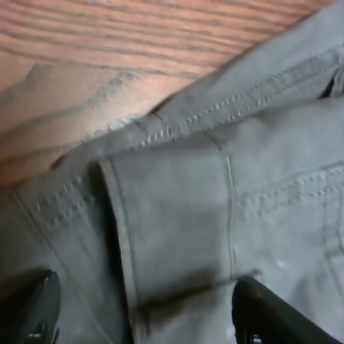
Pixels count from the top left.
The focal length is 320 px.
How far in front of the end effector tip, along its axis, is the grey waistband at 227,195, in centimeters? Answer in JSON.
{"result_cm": 2.7}
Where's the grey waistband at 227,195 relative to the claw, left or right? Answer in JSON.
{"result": "right"}
